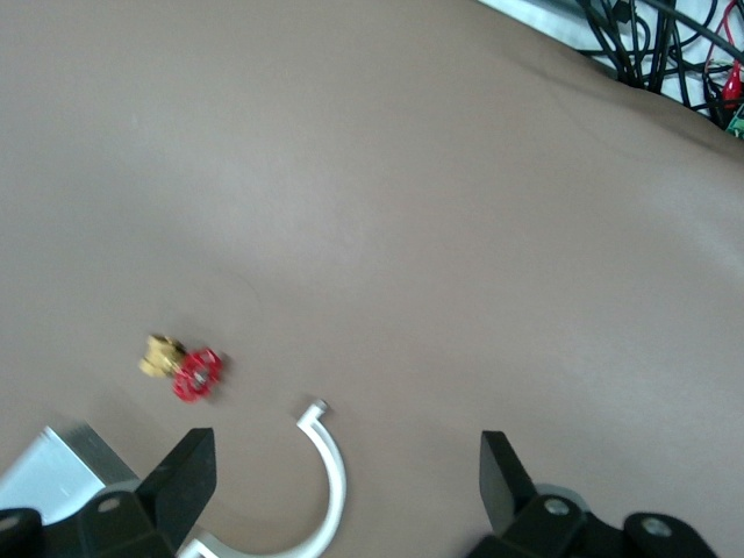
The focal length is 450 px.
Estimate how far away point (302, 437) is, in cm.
44.0
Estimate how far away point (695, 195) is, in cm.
41.5
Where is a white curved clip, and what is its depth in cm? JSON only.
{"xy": [329, 448], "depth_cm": 41.8}
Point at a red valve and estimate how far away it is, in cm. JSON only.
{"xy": [198, 374], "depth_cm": 41.3}
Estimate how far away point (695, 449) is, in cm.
40.9
